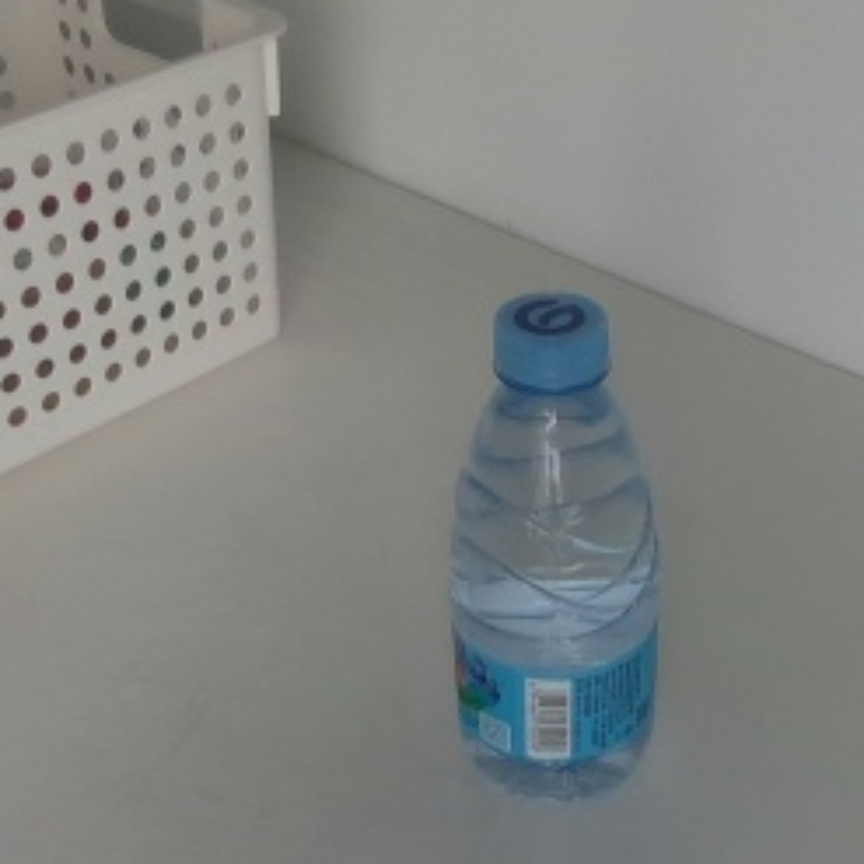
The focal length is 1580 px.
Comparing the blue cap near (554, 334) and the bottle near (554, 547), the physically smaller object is the blue cap.
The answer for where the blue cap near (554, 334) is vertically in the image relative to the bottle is up.
